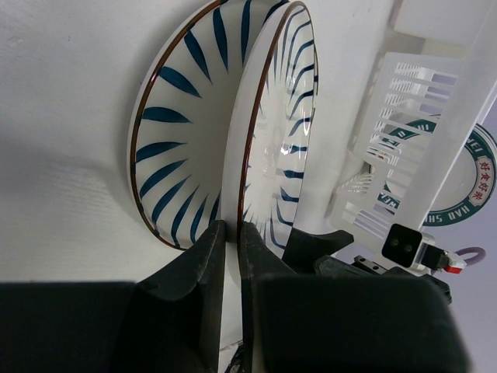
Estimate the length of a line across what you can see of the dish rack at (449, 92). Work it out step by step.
Actual size ≈ 13.5 cm
Edge pixels: (372, 94), (463, 146)
Size in the image = √((463 - 372)² + (146 - 94)²) = 105 px
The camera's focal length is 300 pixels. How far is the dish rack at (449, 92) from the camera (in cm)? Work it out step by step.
Depth = focal length × actual size / size in the image = 300 × 13.5 / 105 = 38.6 cm
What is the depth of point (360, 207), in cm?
48.5
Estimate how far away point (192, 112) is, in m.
0.20
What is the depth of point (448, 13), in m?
0.34
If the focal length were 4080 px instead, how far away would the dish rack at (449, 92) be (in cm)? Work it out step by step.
Depth = focal length × actual size / size in the image = 4080 × 13.5 / 105 = 524.6 cm
